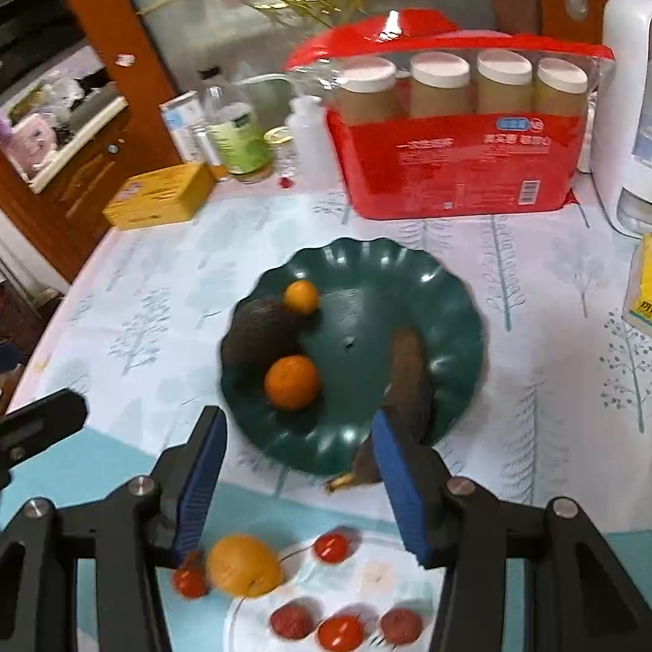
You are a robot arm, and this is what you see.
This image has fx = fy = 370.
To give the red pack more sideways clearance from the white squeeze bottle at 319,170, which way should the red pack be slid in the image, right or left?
right

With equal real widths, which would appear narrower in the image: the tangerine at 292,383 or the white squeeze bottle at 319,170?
the white squeeze bottle

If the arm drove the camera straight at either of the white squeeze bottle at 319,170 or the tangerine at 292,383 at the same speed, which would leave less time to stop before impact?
the tangerine

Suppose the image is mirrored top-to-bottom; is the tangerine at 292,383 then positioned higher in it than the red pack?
yes

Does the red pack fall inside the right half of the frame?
yes

